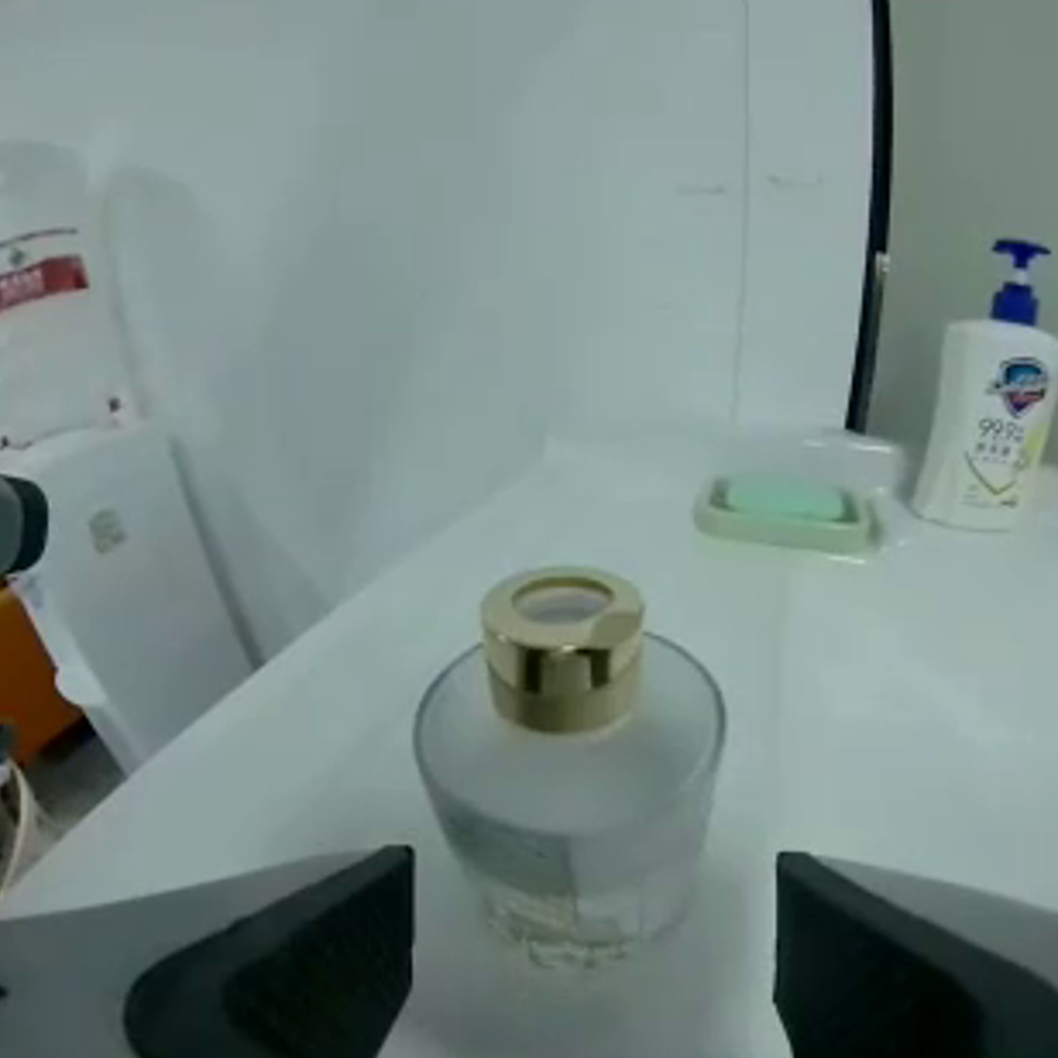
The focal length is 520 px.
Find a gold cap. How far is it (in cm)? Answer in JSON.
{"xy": [565, 637], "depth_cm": 9.2}
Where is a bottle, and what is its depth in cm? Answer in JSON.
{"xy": [1001, 386], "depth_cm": 27.2}
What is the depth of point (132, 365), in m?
0.726
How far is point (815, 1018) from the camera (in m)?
0.066
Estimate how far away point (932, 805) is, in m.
0.197
